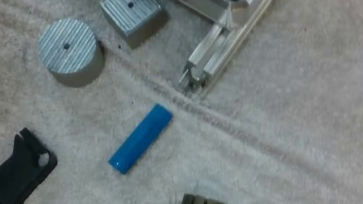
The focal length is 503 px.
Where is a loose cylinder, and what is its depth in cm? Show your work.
Location: (141, 138)
Edges: (115, 169), (165, 109)
Size in the image = √((165 - 115)² + (169 - 109)²) = 78 px
True size ≈ 6.6 cm
Depth = focal length × true size / size in the image = 503 × 6.6 / 78 = 42.6 cm
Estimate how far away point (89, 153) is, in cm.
43.2
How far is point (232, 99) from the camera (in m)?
0.431
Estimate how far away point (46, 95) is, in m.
0.445
